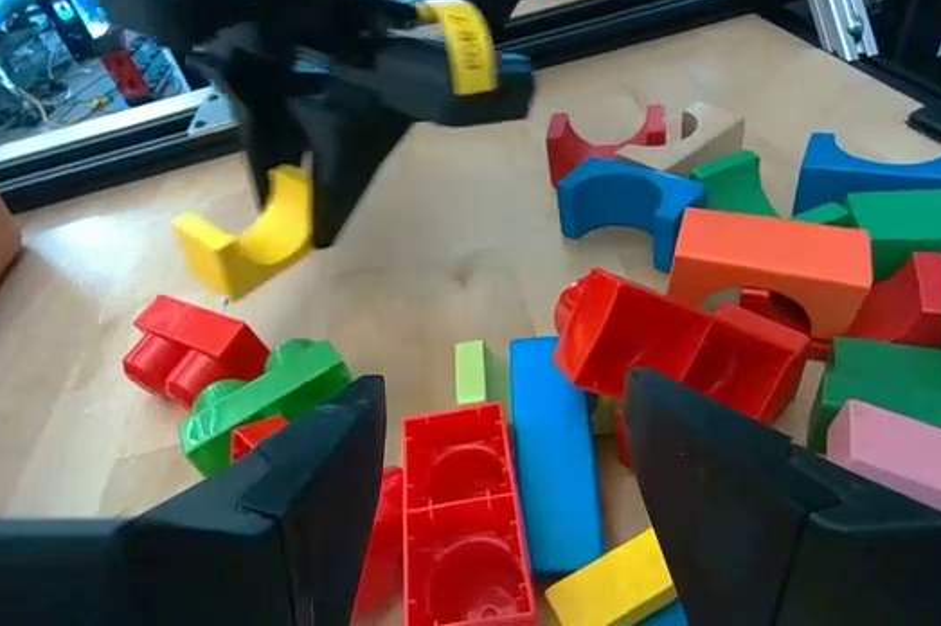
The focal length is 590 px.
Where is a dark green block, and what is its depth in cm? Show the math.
Pixel: (306, 376)
Opposite edges: (183, 449), (334, 350)
Span in pixels = sqrt((334 - 183)^2 + (449 - 350)^2) = 181 px
Physical span ≈ 6.1 cm
Distance from the camera = focal length * physical span / span in pixels = 590 * 6.1 / 181 = 19.9 cm
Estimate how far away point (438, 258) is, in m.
0.300
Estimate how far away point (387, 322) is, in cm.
27.3
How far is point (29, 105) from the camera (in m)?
3.306
